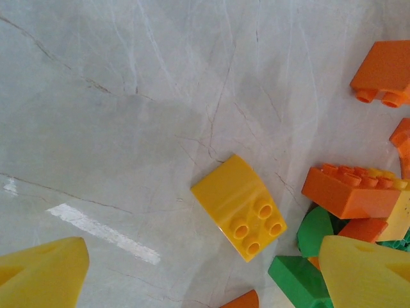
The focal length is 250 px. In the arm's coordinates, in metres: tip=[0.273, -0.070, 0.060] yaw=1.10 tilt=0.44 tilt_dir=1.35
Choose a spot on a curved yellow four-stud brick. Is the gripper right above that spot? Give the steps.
Curved yellow four-stud brick: pixel (238, 207)
Where the gripper would land: (167, 196)
Offset right in the image ≈ 0.031 m
Offset up in the image ≈ -0.003 m
Image right, in the arm's axes = (cos(yaw), sin(yaw)) = (cos(1.10), sin(1.10)) = (0.454, 0.891)
Image up, in the arm's axes = (-sin(yaw), cos(yaw)) = (-0.891, 0.454)
Move = offset right × image right + offset up × image up = 0.031 × (0.454, 0.891) + (-0.003) × (-0.891, 0.454) = (0.017, 0.026) m
Goal = tip + move = (0.273, -0.070) + (0.017, 0.026) = (0.290, -0.044) m
Distance to move = √(0.017² + 0.026²) = 0.031 m
Lined up (within 0.02 m)? 0.031 ≥ 0.02, so no
